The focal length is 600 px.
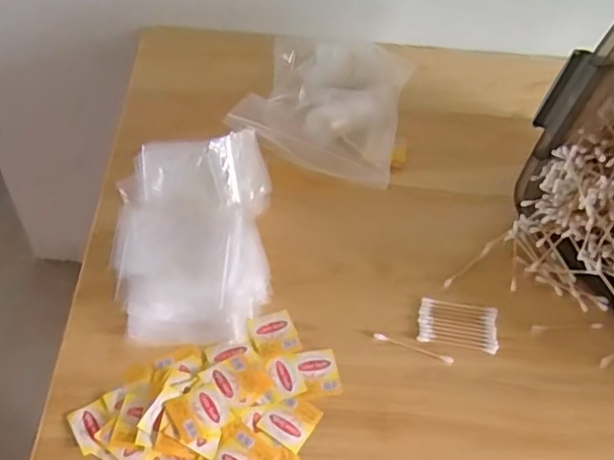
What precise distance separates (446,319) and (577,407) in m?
0.13

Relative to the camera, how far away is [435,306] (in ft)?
1.86

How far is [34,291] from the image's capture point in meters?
1.09

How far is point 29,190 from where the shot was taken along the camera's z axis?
997 millimetres

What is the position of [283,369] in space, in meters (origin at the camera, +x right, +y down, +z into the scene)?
(-0.020, 0.119, 0.512)

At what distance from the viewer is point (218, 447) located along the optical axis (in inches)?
18.10

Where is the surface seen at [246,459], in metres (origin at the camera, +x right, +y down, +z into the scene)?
(-0.046, 0.175, 0.458)

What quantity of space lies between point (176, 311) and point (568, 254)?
387 mm

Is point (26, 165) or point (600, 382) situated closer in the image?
point (600, 382)

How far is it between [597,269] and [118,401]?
0.46m

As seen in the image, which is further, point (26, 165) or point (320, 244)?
point (26, 165)

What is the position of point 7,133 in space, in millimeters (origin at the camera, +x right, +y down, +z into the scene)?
(-465, -149, 932)

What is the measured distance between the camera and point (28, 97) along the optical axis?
0.90 meters

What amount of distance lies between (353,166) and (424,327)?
0.641 ft

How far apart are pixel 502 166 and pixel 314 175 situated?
215 mm

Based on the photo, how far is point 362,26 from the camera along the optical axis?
2.748 ft

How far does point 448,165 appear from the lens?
0.67m

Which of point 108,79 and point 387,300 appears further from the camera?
point 108,79

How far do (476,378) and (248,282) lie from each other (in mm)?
217

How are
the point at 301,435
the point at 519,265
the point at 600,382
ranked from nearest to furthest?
the point at 301,435, the point at 600,382, the point at 519,265

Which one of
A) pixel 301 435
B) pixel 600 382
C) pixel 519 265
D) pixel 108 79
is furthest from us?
pixel 108 79

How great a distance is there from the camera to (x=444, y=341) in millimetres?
542

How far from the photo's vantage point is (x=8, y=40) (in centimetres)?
83.8
